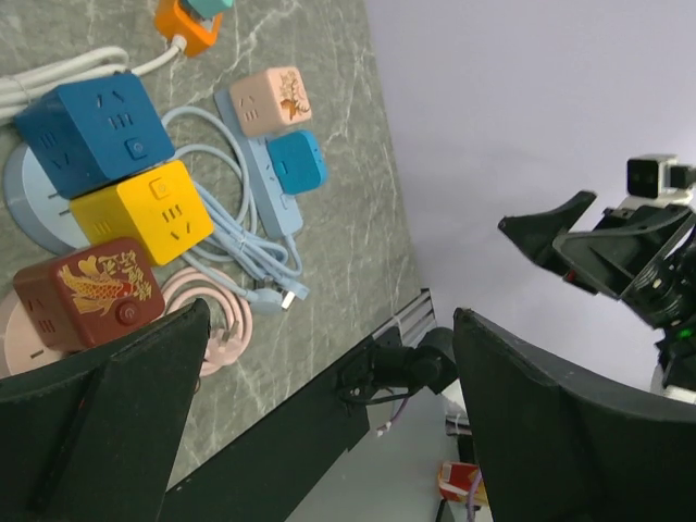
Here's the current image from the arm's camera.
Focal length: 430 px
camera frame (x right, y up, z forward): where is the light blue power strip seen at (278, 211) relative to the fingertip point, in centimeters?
-7.1, 7.7, 33.7
